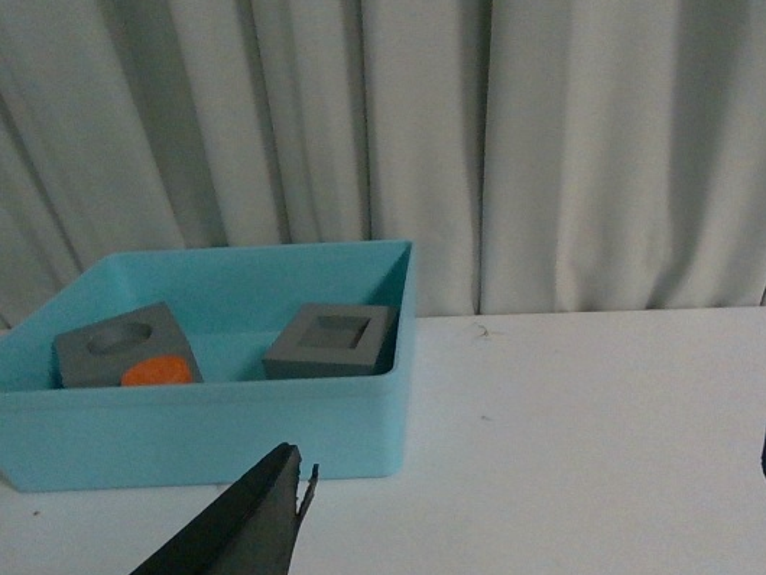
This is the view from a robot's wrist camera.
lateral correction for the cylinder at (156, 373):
left
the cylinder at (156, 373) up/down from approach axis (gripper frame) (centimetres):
19 down
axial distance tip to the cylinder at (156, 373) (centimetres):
28
